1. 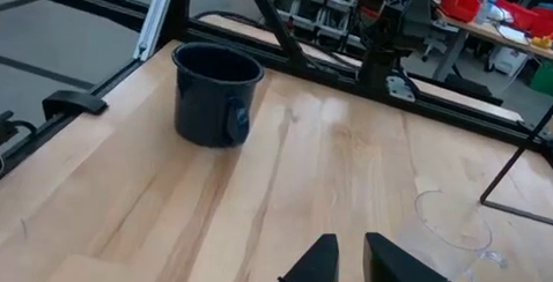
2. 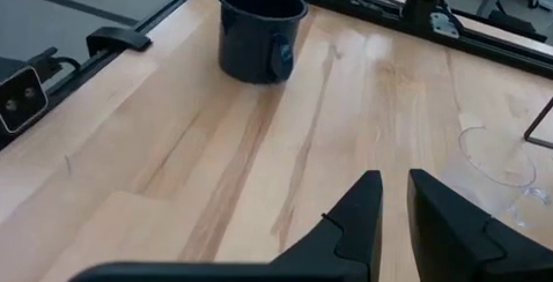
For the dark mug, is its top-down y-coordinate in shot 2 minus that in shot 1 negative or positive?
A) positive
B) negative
B) negative
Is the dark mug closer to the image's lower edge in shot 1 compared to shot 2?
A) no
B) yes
B) yes
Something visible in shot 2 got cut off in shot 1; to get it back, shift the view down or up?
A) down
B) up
A) down
